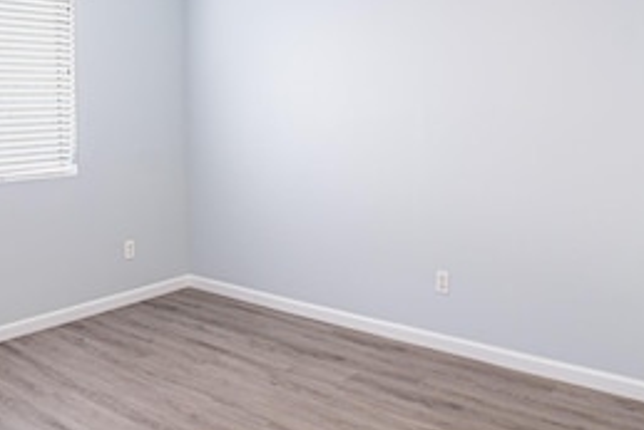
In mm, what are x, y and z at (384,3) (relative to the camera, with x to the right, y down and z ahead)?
(362, -1306, 3799)

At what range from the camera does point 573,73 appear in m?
3.32

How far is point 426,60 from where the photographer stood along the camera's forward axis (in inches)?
146

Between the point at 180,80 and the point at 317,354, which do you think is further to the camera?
the point at 180,80

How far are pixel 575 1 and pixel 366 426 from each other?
2.28m

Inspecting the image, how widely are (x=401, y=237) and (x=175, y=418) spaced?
170 centimetres

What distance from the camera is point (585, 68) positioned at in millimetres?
3285

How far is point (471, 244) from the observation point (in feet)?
12.3

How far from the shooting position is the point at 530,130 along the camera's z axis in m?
3.48

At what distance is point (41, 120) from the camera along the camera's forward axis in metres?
3.89

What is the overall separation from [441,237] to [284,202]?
1124 millimetres

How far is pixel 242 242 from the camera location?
471 centimetres

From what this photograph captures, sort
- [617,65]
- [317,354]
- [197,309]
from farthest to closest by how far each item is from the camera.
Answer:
[197,309], [317,354], [617,65]

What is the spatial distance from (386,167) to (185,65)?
1.87m

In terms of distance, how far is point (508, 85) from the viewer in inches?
138

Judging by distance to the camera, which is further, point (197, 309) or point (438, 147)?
point (197, 309)

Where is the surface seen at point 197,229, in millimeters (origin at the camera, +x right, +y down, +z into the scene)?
(-1003, 91, 4952)

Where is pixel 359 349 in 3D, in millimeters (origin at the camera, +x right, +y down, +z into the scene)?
(180, 747, 3938)

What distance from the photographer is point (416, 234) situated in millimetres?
3934

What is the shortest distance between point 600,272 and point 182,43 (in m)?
3.18

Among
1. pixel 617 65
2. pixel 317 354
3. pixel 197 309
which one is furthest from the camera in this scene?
pixel 197 309

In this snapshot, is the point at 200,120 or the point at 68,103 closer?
the point at 68,103

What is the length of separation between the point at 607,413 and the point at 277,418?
1.51 m
